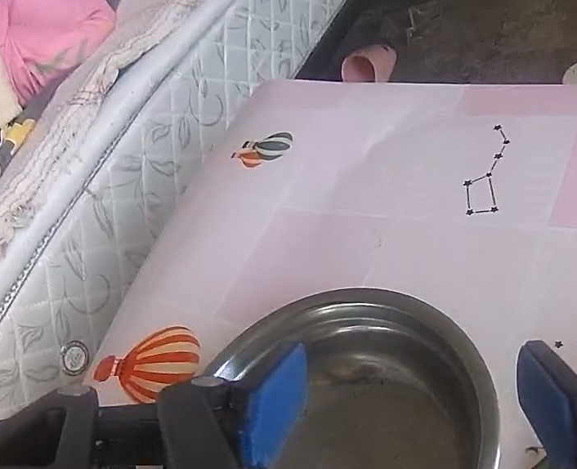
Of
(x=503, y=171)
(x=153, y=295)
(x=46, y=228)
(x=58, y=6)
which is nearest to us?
(x=503, y=171)

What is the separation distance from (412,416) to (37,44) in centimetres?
84.8

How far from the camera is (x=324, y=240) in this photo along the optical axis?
417 millimetres

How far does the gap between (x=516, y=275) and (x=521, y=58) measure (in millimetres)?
1027

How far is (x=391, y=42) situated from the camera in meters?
1.462

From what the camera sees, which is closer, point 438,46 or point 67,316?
point 67,316

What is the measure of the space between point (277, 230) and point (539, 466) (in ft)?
0.843

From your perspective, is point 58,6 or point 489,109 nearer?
point 489,109

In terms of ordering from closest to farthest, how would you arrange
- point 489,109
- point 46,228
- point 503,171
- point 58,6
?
point 503,171 < point 489,109 < point 46,228 < point 58,6

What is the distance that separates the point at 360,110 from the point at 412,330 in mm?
254

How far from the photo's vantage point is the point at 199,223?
1.635ft

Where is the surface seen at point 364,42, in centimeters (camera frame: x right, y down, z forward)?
(18.3, -49.2, 150.3)

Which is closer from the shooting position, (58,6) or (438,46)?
(58,6)

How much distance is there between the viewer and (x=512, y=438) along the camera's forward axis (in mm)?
264

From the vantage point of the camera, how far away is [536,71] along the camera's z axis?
114.5 cm

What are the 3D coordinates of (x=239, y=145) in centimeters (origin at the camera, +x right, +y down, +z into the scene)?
(-4.4, -7.9, 54.1)

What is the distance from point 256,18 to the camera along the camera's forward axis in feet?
3.111

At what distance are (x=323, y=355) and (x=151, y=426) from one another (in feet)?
0.762

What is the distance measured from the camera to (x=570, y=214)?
12.83 inches

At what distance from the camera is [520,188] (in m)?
0.358

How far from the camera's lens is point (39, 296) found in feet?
2.264

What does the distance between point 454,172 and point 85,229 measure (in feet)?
1.643

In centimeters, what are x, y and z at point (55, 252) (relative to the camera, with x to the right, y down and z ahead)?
(-28.4, 2.4, 70.5)
